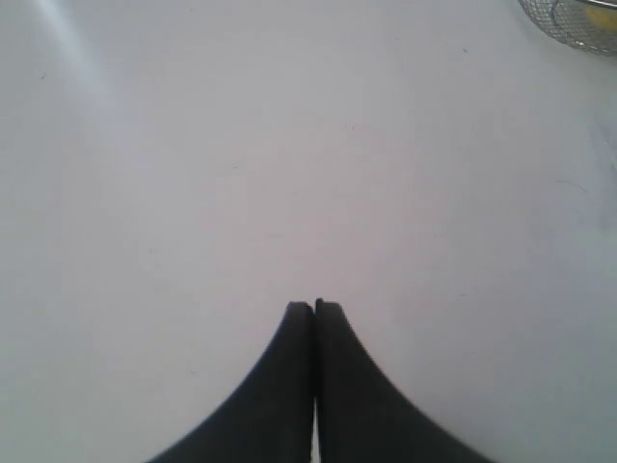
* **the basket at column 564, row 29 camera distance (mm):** 366
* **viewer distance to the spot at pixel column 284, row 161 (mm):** 319
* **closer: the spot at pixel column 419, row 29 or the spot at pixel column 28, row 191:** spot at pixel column 28, row 191
